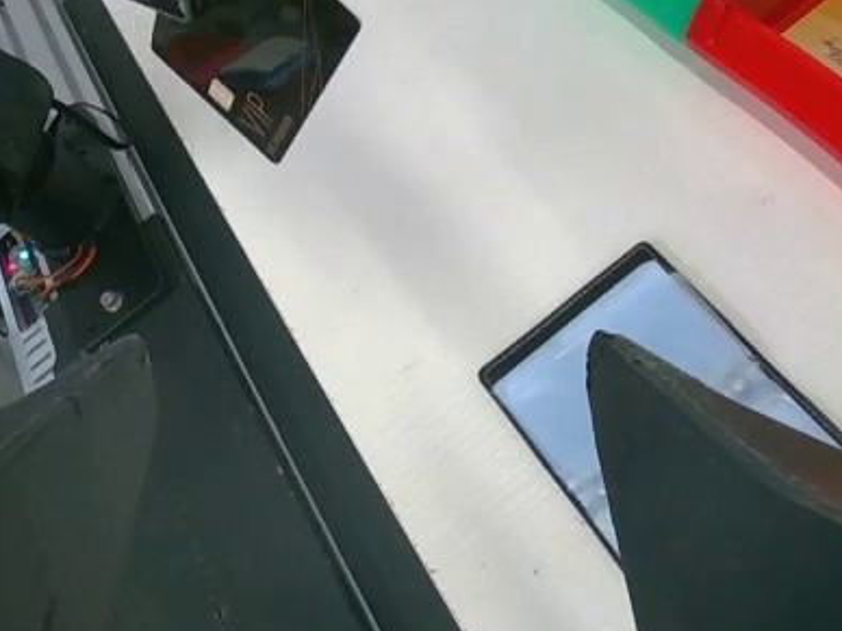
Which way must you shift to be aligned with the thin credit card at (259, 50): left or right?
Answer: Left for the thin credit card at (259, 50).
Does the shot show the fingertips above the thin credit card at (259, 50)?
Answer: No.
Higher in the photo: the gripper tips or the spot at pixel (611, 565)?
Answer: The gripper tips are higher in the photo.
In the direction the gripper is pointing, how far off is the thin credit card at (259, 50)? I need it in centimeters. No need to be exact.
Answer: 10 cm in the pointing direction.
